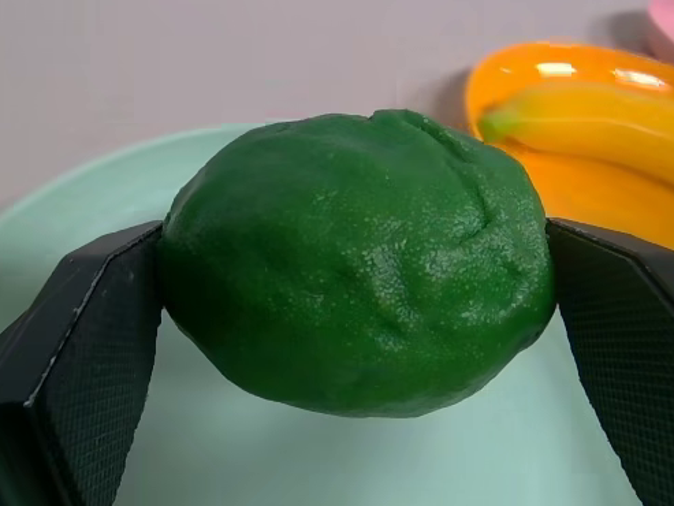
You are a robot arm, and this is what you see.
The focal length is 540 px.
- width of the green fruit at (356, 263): 6 centimeters
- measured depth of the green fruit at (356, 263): 7 centimeters
